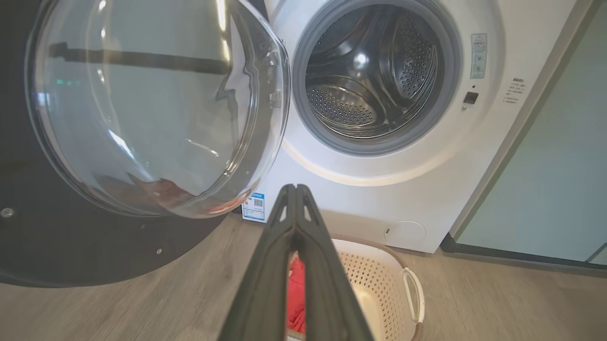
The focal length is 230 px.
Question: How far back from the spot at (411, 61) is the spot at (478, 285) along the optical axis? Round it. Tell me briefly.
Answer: About 8 in.

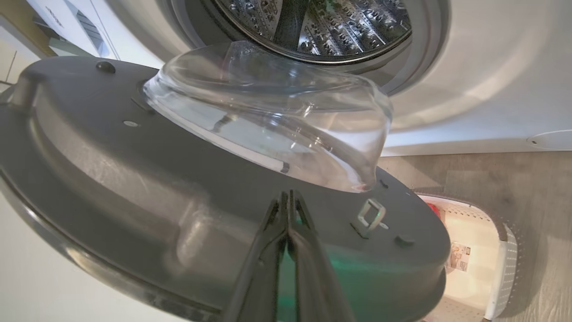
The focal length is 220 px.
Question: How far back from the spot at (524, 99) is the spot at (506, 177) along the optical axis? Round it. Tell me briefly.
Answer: About 7 in.

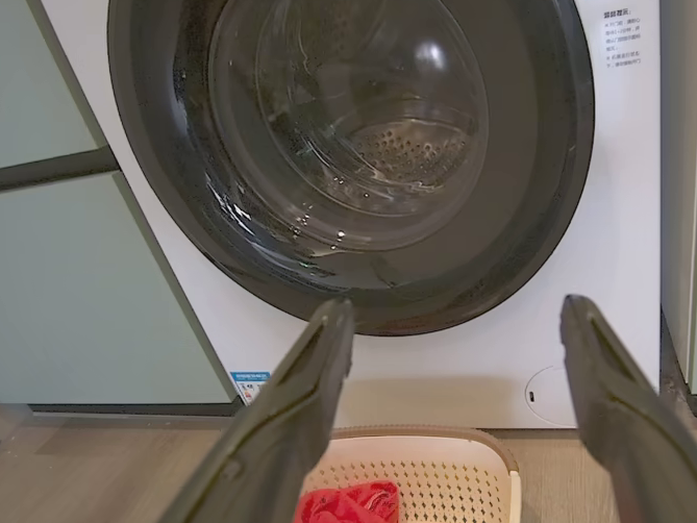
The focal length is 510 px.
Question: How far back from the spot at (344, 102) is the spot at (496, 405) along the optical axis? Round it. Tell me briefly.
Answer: About 5 in.

